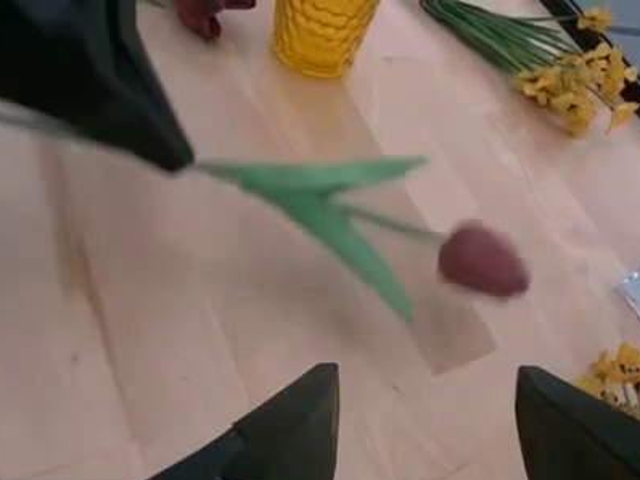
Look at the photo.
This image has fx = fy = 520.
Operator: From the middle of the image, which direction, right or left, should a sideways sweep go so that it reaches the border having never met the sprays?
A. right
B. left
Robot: B
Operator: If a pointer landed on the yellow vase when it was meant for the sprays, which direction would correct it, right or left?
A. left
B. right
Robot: B
